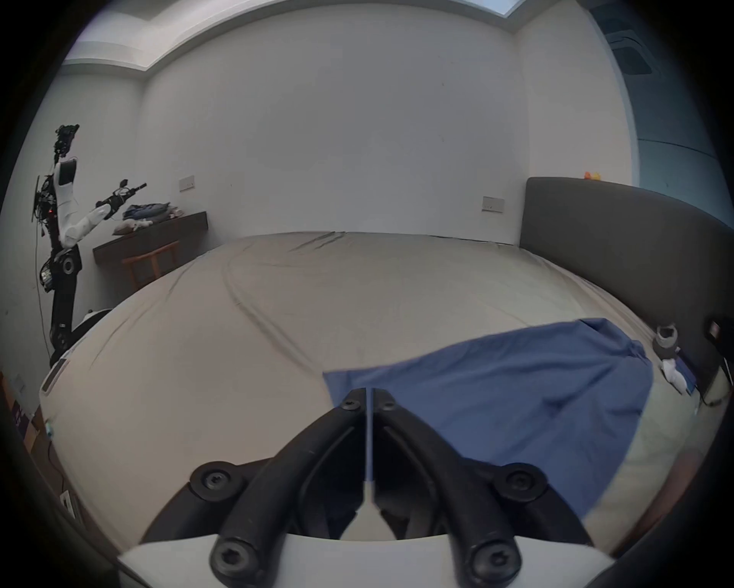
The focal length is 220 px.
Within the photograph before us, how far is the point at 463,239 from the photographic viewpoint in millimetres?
1309

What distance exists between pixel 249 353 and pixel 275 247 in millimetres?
790

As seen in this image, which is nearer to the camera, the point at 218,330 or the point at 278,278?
the point at 218,330

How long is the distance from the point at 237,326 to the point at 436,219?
4.045 ft

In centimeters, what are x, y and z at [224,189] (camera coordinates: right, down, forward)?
(-96.8, -71.5, 116.2)

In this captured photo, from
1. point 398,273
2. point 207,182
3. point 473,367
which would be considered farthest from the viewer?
point 207,182

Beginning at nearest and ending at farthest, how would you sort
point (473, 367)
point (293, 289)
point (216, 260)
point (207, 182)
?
point (473, 367) → point (293, 289) → point (216, 260) → point (207, 182)

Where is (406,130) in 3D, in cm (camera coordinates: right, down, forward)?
(23.2, -96.6, 103.4)

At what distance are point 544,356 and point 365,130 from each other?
1.344m

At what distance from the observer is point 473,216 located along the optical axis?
1.247 meters

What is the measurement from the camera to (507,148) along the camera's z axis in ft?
3.365

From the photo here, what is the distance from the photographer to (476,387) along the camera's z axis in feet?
0.903

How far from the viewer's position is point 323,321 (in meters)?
0.436

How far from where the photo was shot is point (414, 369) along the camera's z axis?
0.317m

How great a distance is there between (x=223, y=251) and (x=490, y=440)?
1288 mm

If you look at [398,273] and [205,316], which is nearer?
[205,316]

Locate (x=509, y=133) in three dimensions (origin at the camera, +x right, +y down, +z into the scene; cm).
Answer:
(94.0, -106.7, 97.5)

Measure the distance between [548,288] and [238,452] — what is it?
927 mm

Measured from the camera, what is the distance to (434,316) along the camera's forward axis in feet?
1.496

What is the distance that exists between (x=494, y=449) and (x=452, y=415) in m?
0.072

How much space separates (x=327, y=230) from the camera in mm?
1306

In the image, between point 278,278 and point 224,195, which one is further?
point 224,195

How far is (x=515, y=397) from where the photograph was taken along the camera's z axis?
24.2 centimetres
